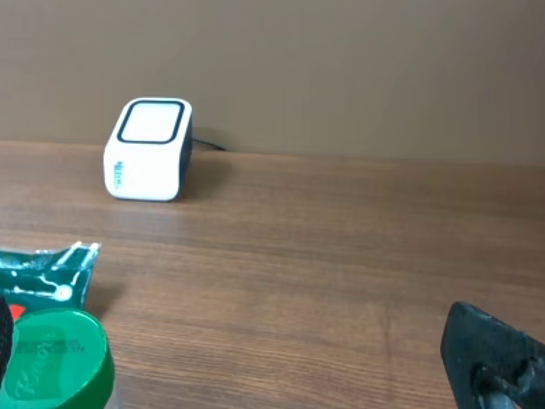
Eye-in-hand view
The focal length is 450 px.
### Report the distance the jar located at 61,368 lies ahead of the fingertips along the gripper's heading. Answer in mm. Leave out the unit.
43

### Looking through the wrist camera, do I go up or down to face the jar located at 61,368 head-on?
down

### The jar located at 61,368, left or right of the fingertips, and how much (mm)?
left by 60

